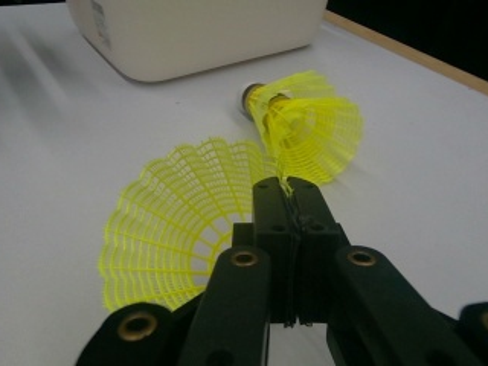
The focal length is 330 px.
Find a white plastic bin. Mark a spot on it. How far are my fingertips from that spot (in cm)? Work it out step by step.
Where the fingertips would meet: pixel (280, 202), depth ≈ 11.2 cm
White plastic bin: pixel (199, 31), depth ≈ 28.4 cm
Ahead = object depth − fingertip depth = 28.4 − 11.2 = 17.2 cm
Right of the fingertips ≈ -5.6 cm
Down from the fingertips ≈ -13.7 cm
Total distance = √(ahead² + right² + down²) = √(17.2² + (-5.6)² + (-13.7)²) = 22.7 cm
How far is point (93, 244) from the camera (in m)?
0.176
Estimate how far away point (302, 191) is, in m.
0.107
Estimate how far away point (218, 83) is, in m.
0.313
